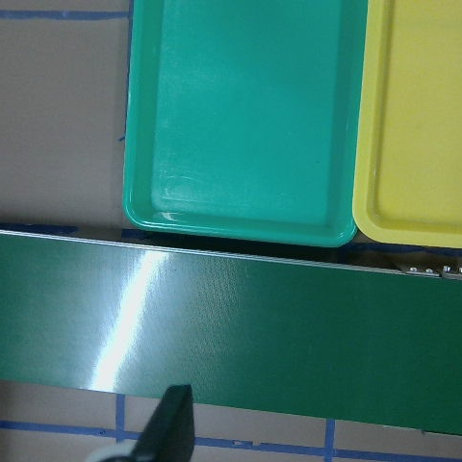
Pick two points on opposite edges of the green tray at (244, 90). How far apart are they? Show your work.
Physical size ≈ 24.0 cm
Opposite edges: (128, 112), (356, 123)
Size in the image = √((356 − 128)² + (123 − 112)²) = 228 px
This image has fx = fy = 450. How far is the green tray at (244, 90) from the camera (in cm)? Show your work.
Depth = focal length × physical size / size in the image = 450 × 24.0 / 228 = 47.4 cm
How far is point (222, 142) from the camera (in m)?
0.489
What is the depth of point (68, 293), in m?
0.440
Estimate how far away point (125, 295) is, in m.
0.437
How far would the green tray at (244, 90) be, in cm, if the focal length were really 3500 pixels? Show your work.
Depth = focal length × physical size / size in the image = 3500 × 24.0 / 228 = 368.4 cm
